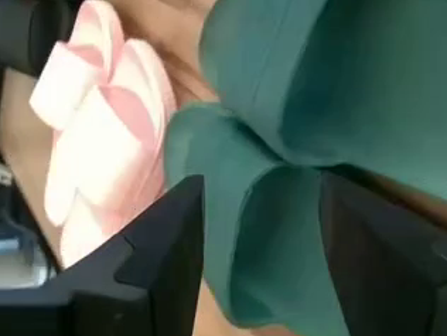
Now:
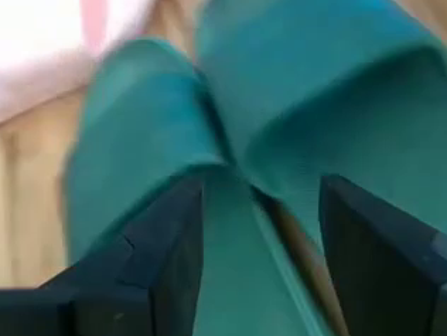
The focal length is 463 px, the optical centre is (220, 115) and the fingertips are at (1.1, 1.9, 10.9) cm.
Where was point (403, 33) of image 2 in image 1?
out of view
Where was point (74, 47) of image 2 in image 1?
[137, 151]
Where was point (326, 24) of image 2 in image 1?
[279, 7]
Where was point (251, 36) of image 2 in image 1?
[237, 54]
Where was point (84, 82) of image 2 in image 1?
[162, 174]
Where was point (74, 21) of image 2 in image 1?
[125, 134]
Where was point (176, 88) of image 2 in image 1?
[217, 131]
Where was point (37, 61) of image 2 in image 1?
[120, 179]
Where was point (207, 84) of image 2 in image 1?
[235, 112]
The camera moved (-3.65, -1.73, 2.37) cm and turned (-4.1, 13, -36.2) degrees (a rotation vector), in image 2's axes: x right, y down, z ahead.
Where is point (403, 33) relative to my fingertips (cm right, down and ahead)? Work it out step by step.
Match in image 1: out of view, so can't triangulate
Estimated depth ≈ 19.6 cm
Right of the camera = (x − centre x) × depth / focal length = (403 − 220) × 19.6 / 463 = 7.7 cm
Down from the camera = (y − centre y) × depth / focal length = (33 − 115) × 19.6 / 463 = -3.5 cm
From the fingertips = (right, down, depth) − fingertips = (7.7, -3.5, 19.6) − (1.1, 1.9, 10.9) = (6.6, -5.4, 8.7) cm
Between the fingers? no
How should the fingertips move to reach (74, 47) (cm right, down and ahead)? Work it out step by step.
Match in image 1: (137, 151)
Lens distortion: small
Without the rotation = (137, 151) rotated by (4.1, -13, 36.2) degrees = (34, 27)
Parallax in x = 34 − 74 = -40 px
Pixels from centre = 34 − 220 = -186 px
Depth = (focal length × move right − pixels from centre × move ahead) / parallax = (463 × (-3.65) − (-186) × 2.37) / (-40) = (-1689.95 − (-440.82)) / (-40) = -1249.13 / (-40) = 31.2 cm
Right of the camera = (x − centre x) × depth / focal length = (74 − 220) × 31.2 / 463 = -9.8 cm
Down from the camera = (y − centre y) × depth / focal length = (47 − 115) × 31.2 / 463 = -4.6 cm
From the fingertips = (right, down, depth) − fingertips = (-9.8, -4.6, 31.2) − (1.1, 1.9, 10.9) = (-10.9, -6.5, 20.3) cm
Between the fingers? no
